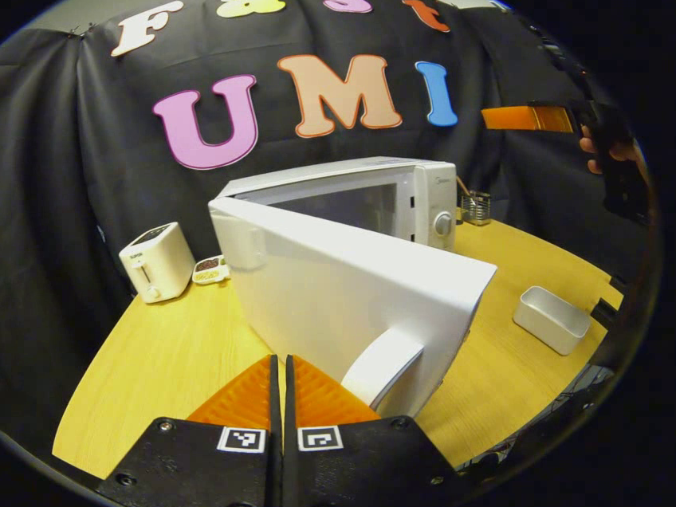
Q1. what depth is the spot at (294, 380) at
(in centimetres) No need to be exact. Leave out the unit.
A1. 11

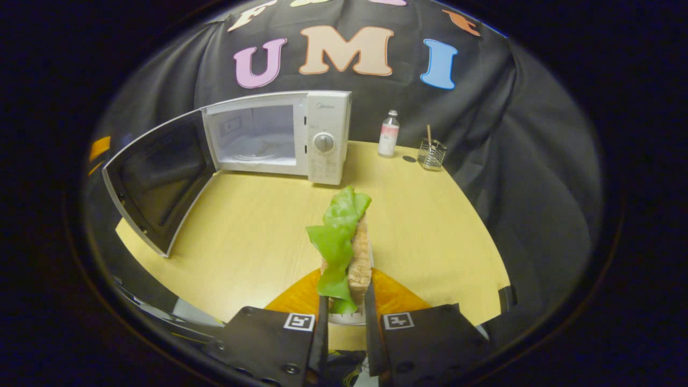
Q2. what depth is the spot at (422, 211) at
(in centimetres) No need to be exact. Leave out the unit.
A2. 39

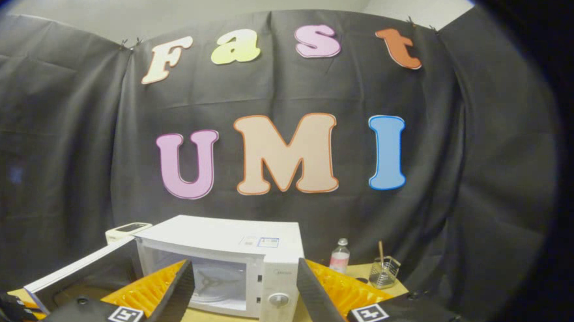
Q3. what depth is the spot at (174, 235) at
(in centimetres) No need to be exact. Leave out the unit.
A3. 44

